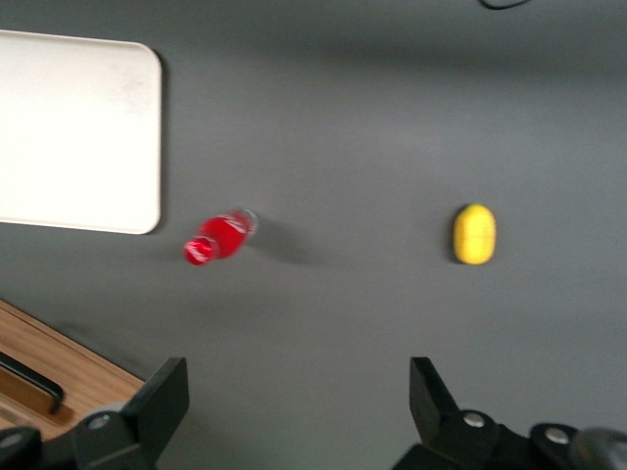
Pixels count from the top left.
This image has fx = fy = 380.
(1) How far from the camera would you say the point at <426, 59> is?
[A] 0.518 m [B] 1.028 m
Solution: [A]
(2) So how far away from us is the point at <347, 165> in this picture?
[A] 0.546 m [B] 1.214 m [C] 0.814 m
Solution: [A]
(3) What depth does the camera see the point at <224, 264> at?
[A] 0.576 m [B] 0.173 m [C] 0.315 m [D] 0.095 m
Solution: [A]
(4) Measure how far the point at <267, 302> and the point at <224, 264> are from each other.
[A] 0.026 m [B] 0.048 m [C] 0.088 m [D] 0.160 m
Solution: [C]
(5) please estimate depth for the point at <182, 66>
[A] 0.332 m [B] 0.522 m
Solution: [B]
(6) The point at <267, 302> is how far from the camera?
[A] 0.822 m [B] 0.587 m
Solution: [B]
